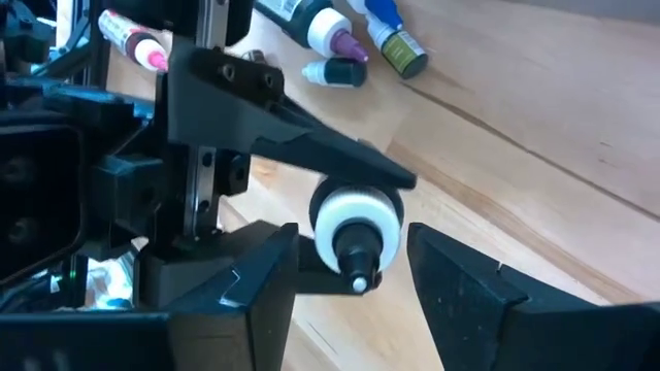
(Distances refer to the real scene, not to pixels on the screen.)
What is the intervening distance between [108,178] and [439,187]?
0.174 meters

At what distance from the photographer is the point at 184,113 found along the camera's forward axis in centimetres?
10.3

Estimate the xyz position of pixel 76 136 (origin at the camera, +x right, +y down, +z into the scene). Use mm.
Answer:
(-82, -16, 108)

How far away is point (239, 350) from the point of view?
5.2 centimetres

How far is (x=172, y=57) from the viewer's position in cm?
9.9

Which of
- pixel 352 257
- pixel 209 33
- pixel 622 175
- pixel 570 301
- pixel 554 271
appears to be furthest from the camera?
pixel 554 271

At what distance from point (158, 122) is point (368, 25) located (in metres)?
0.143

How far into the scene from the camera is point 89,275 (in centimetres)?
64.4

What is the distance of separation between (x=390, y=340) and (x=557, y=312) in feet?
0.722

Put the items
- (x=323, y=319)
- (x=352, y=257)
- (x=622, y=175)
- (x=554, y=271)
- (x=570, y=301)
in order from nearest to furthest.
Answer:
1. (x=570, y=301)
2. (x=352, y=257)
3. (x=622, y=175)
4. (x=554, y=271)
5. (x=323, y=319)

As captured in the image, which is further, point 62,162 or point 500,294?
point 62,162

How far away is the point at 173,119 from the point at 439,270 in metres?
0.088

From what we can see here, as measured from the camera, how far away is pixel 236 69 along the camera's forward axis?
0.386 feet

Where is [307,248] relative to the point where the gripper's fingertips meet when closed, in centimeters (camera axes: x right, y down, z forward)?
(-1.8, 0.5, 1.5)

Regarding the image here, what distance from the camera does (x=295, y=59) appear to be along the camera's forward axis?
0.261 metres

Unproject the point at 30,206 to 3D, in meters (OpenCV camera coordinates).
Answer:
(-0.089, 0.006, 0.099)

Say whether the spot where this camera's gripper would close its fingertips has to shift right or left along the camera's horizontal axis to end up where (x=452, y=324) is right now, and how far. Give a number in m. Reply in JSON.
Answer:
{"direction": "right", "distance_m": 0.020}

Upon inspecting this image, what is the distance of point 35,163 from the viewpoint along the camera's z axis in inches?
3.85

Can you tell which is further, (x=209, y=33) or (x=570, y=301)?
(x=209, y=33)

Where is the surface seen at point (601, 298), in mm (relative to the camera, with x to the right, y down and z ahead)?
(139, 57, 169)

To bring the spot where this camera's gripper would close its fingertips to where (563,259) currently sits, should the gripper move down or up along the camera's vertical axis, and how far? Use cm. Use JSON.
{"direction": "down", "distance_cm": 2.1}

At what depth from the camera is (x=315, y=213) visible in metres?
0.114

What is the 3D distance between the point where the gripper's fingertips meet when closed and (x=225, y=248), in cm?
5.3

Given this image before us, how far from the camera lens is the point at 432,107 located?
205 mm

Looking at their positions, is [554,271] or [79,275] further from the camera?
[79,275]
